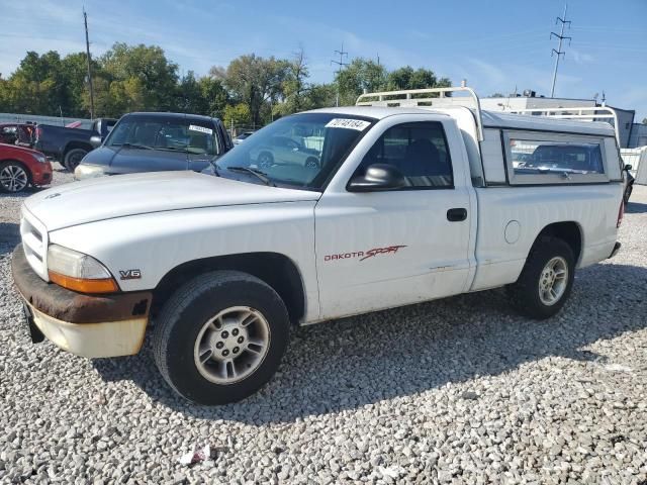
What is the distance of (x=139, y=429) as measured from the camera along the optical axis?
2.79m

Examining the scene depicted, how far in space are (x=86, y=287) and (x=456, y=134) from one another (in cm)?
282

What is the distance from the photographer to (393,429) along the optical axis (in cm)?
292

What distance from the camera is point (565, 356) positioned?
4.04 m

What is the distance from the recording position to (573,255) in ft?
16.0

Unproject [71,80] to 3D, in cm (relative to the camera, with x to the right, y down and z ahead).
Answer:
(-3542, -2279, 7006)

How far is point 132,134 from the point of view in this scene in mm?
7844

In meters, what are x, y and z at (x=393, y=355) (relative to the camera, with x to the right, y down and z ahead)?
(0.54, 0.87, 3.87)

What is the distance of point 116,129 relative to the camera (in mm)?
7973

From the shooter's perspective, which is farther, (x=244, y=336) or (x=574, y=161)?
(x=574, y=161)

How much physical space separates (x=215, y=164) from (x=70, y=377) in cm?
190

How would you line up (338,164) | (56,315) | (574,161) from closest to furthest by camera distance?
1. (56,315)
2. (338,164)
3. (574,161)

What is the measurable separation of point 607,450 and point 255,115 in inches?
2936

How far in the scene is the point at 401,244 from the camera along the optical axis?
138 inches

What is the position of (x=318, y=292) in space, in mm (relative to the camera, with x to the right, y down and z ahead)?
(-30, 325, 3240)

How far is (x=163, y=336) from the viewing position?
9.20 feet

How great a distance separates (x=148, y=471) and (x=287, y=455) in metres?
0.70

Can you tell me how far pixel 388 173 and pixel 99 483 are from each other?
7.63ft

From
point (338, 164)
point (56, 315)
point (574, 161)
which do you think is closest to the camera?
point (56, 315)

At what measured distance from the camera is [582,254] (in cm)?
490

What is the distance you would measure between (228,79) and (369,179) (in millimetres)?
76551

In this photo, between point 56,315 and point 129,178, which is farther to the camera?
point 129,178

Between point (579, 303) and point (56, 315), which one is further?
point (579, 303)
